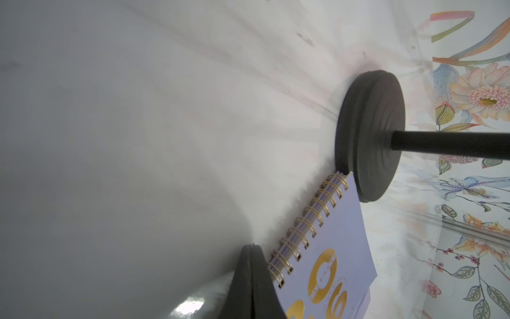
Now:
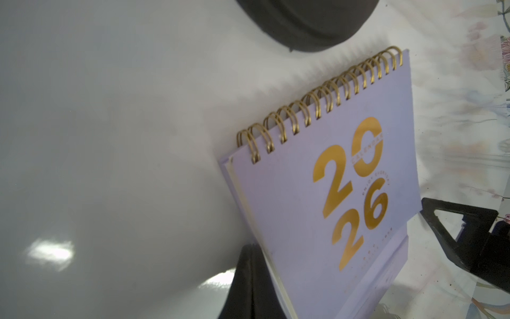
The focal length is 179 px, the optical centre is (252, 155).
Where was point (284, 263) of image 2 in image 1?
out of view
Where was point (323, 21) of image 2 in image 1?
[375, 197]
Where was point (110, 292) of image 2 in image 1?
out of view
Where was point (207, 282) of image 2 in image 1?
out of view
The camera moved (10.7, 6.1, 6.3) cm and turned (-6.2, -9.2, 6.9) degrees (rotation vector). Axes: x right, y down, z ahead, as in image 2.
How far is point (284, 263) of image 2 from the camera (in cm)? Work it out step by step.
In image 1: out of view, so can't triangulate
Estimated depth ~ 8.9 cm
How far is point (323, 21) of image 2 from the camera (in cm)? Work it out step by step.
In image 1: (375, 197)
Lens distortion: small, but non-square pixels can throw off triangulation
Estimated depth ~ 8.2 cm
